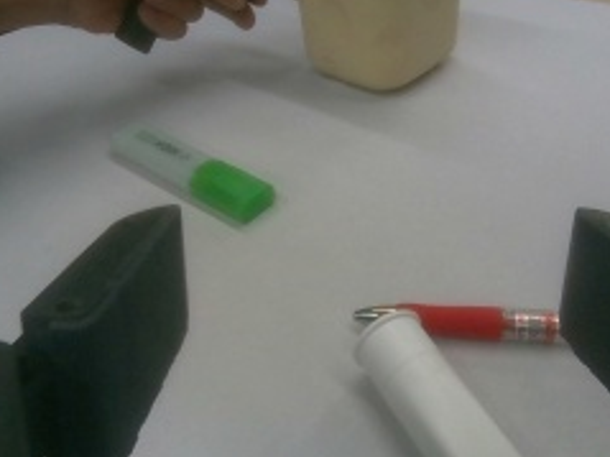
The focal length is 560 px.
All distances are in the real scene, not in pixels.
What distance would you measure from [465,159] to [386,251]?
80 millimetres

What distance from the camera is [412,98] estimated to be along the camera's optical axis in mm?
344

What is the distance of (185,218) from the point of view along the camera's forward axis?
28.1cm

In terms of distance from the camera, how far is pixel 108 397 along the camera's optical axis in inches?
2.72

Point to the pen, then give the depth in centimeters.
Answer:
(468, 320), 20.2 centimeters

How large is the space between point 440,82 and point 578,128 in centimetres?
9.2

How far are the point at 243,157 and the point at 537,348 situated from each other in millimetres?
185

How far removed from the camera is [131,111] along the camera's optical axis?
370 millimetres

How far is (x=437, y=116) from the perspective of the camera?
324 millimetres

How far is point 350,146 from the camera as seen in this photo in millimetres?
311

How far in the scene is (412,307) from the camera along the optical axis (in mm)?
210

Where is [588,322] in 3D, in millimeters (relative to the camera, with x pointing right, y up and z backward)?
(48, -16, -92)

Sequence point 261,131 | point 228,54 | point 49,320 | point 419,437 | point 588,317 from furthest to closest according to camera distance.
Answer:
point 228,54, point 261,131, point 419,437, point 588,317, point 49,320

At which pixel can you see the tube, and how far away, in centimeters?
[447, 414], 16.4 centimeters

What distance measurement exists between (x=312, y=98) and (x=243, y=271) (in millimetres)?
154

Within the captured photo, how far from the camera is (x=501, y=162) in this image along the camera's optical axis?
28.5 cm

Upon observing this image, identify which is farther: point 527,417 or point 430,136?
point 430,136

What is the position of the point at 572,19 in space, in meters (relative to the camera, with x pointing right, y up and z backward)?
(0.205, 0.160, -0.407)

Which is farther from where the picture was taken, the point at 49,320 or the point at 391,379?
the point at 391,379
